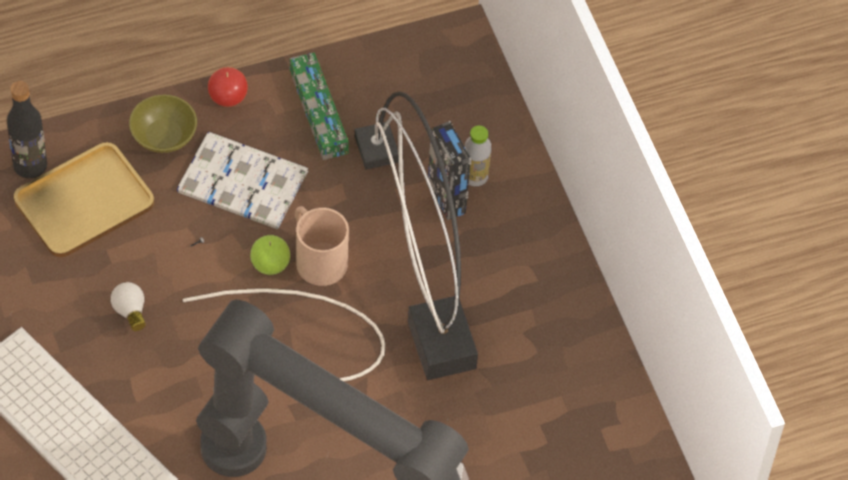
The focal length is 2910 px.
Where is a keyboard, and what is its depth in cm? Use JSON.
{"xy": [67, 419], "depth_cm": 480.2}
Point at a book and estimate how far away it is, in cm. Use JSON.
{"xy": [242, 180], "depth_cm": 507.4}
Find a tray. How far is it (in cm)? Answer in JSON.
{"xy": [83, 199], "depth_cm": 504.8}
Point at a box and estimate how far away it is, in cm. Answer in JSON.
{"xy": [453, 169], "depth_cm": 492.3}
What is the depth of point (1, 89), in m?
5.907
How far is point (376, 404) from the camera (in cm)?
444.9
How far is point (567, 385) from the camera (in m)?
4.892
